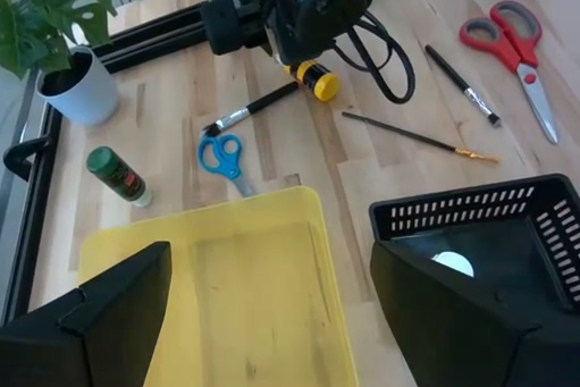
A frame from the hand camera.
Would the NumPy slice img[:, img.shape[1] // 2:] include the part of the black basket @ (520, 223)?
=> Yes.
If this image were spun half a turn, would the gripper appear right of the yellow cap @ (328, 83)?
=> Yes.
